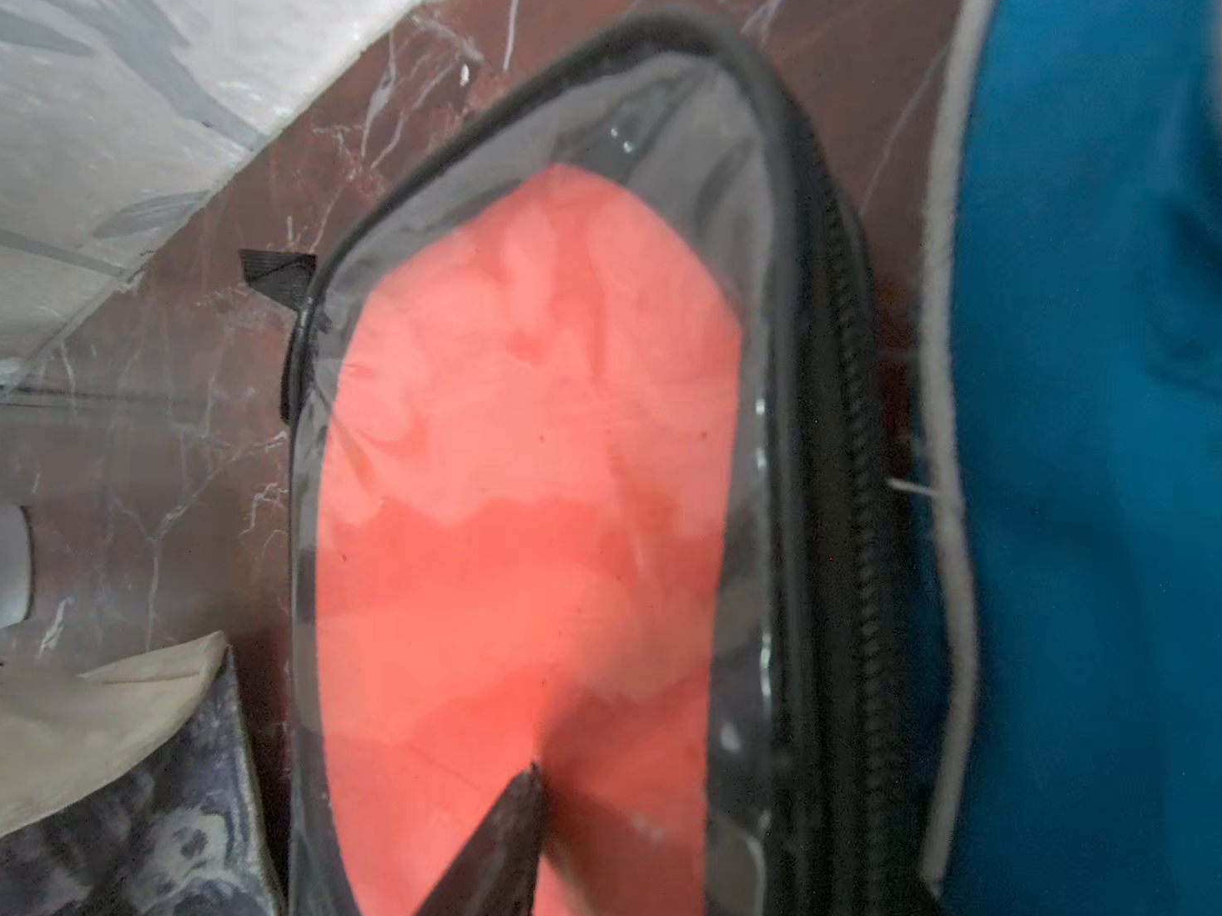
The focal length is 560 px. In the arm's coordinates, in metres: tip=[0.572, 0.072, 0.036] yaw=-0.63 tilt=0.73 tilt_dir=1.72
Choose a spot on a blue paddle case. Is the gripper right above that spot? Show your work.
Blue paddle case: pixel (1191, 537)
Spot straight below the gripper: (727, 756)
Gap right in the image ≈ 0.069 m
Gap up in the image ≈ 0.043 m
Image right, in the arm's axes = (cos(yaw), sin(yaw)) = (cos(-0.63), sin(-0.63)) = (0.808, -0.589)
Image up, in the arm's axes = (-sin(yaw), cos(yaw)) = (0.589, 0.808)
Move = gap right × image right + gap up × image up = 0.069 × (0.808, -0.589) + 0.043 × (0.589, 0.808) = (0.081, -0.006) m
Target = tip + move = (0.572, 0.072) + (0.081, -0.006) = (0.653, 0.066) m
Distance to move = √(0.081² + (-0.006)²) = 0.081 m
Lined up (within 0.02 m)? 0.081 ≥ 0.02, so no
